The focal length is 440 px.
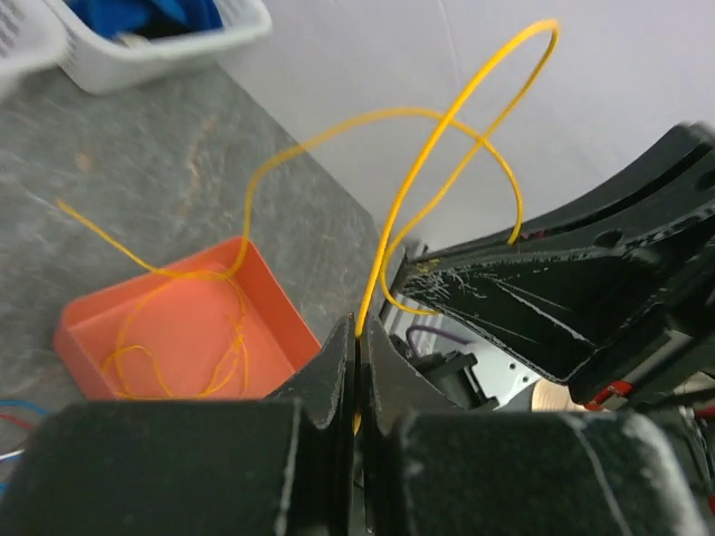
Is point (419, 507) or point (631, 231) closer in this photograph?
point (419, 507)

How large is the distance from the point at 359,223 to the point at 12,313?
0.434 meters

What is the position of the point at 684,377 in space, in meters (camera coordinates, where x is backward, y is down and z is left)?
(-0.155, 0.039, -0.114)

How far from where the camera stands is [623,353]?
16.0cm

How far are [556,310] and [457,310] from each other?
0.040 m

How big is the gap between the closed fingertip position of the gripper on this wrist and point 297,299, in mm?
387

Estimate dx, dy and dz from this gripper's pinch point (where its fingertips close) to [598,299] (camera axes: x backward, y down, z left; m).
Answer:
(-0.022, -0.007, -0.094)

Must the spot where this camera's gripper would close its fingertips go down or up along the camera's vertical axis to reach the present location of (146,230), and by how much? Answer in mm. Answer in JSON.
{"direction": "up", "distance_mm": 58}

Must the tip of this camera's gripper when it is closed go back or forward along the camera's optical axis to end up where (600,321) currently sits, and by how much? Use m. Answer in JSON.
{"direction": "forward", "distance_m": 0.022}

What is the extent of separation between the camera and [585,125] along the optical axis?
546 mm

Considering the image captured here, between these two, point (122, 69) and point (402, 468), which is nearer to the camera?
point (402, 468)

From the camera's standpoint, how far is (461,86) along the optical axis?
22.24 inches

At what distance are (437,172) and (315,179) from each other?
18.1 cm

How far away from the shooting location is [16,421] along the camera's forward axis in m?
0.314

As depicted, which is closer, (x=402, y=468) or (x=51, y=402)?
(x=402, y=468)

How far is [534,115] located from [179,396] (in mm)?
524

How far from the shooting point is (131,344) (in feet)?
1.258

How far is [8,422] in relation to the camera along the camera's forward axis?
1.022 ft

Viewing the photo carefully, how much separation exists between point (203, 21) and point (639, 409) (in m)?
0.579

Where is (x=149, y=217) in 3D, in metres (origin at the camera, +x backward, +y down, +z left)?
(-0.448, -0.054, 0.221)

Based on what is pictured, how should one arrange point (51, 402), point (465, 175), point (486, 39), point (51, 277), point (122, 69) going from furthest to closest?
1. point (465, 175)
2. point (486, 39)
3. point (122, 69)
4. point (51, 277)
5. point (51, 402)

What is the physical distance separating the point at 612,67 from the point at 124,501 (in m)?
0.611

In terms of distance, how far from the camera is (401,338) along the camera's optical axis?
617mm

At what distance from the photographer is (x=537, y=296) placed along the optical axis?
0.581 ft

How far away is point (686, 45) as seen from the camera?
0.464 m

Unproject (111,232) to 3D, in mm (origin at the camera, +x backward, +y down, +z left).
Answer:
(-415, -35, 242)

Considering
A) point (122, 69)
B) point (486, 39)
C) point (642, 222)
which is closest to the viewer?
point (642, 222)
